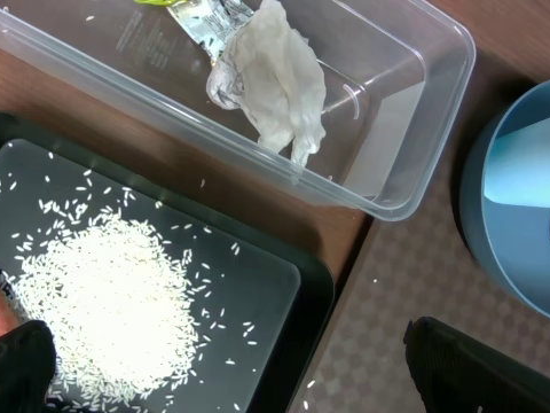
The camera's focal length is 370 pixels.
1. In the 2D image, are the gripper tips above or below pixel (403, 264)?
below
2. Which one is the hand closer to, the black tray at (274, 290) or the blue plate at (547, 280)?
closer: the black tray
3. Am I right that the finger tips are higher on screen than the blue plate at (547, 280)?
no
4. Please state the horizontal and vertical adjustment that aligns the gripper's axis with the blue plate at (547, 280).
right 11.4 inches, down 5.3 inches
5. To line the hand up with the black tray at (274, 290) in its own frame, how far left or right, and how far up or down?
right 1.5 inches, down 4.7 inches
